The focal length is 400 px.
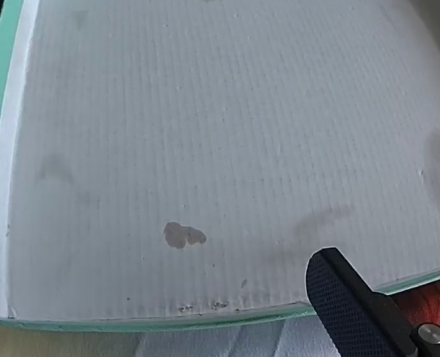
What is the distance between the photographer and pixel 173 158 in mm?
173

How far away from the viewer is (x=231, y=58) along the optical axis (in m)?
0.199

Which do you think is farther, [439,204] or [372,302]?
[439,204]

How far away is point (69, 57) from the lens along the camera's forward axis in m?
0.190

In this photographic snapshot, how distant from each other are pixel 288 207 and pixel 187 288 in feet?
0.180

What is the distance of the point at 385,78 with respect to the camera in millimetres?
206

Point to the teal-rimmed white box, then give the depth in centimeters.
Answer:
(261, 92), 19.2 centimeters

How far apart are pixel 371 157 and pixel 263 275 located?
3.10 inches

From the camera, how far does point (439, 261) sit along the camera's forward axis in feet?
0.549

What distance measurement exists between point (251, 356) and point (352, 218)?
0.074 meters

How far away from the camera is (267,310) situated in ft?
0.500

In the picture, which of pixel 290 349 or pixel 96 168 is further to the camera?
pixel 96 168

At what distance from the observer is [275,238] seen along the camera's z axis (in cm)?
16.4

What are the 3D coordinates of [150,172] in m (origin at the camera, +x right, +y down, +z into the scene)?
(-0.030, -0.003, 0.169)

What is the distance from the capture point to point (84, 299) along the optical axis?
14.5 cm

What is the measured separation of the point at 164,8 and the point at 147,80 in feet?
0.177

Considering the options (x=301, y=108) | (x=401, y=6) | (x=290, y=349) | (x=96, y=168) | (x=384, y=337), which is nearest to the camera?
(x=384, y=337)

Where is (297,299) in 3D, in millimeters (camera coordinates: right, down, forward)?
(33, 50, 156)
